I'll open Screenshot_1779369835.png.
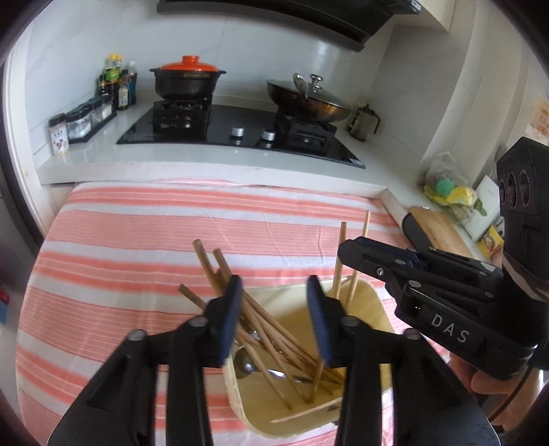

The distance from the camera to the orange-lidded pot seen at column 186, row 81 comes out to 46.1 cm.
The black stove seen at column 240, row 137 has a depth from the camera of 54.8 cm.
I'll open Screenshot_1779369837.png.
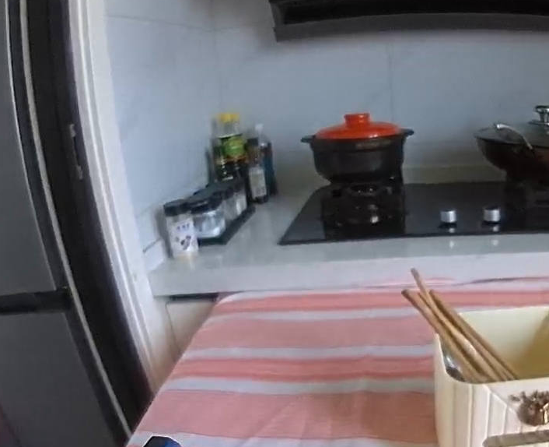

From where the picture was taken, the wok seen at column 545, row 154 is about 83.9 cm away.
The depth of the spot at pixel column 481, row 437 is 34.8 cm.
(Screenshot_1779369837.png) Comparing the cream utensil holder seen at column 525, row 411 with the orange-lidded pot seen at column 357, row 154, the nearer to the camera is the cream utensil holder.
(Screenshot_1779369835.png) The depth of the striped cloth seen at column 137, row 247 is 29.6 cm.
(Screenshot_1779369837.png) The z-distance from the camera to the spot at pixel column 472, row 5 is 106.3 cm.
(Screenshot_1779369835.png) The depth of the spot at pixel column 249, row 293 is 17.5 cm.
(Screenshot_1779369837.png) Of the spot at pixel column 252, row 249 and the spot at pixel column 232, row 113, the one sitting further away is the spot at pixel column 232, row 113.
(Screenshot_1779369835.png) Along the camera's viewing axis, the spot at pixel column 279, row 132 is 65.1 cm out.
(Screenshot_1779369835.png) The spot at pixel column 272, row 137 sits 55.9 cm from the camera.
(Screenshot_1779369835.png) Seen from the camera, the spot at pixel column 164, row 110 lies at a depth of 51.1 cm.
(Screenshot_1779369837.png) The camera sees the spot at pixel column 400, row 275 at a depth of 79.5 cm.
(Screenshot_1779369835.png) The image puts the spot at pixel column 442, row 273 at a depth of 11.7 cm.
